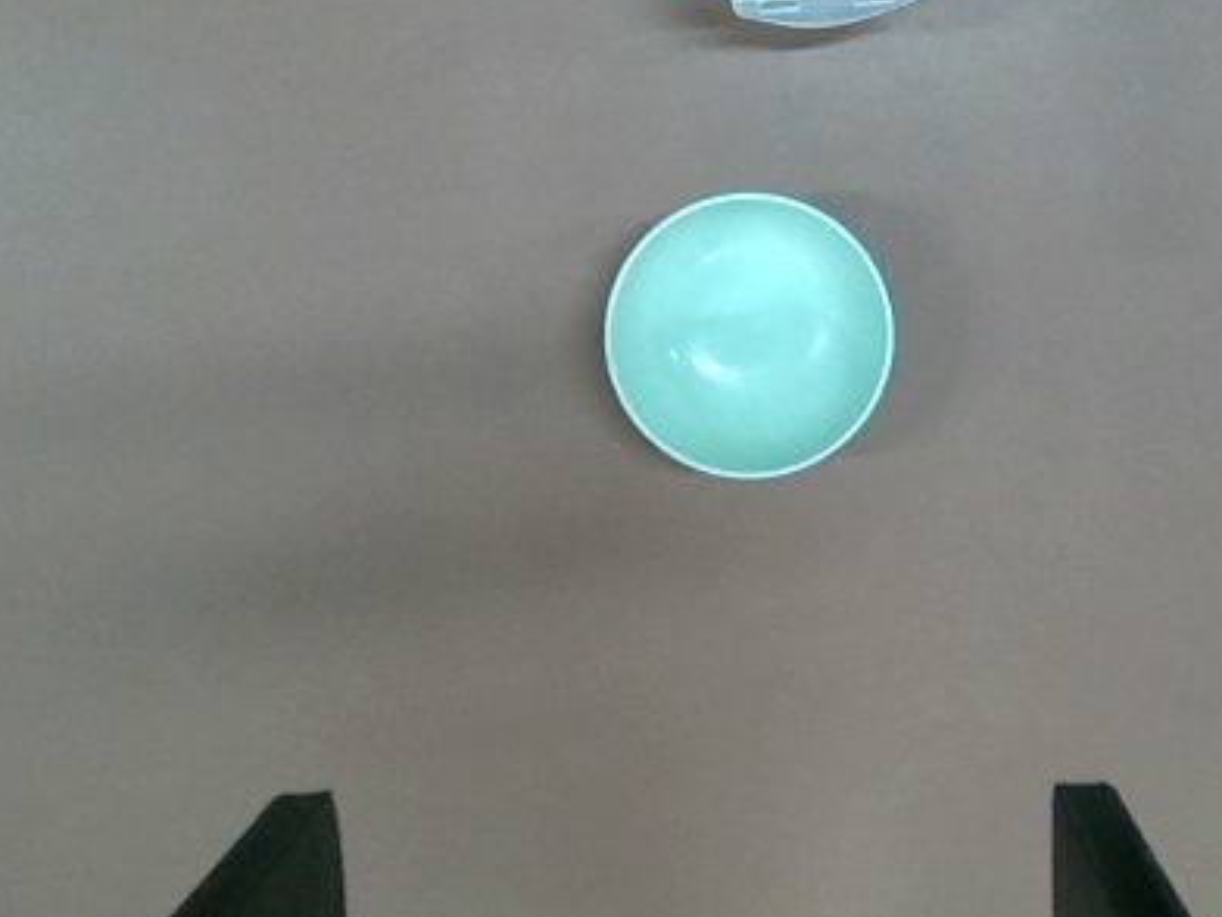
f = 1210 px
need width of the green bowl
Give it in millimeters. Roughly is fine.
141

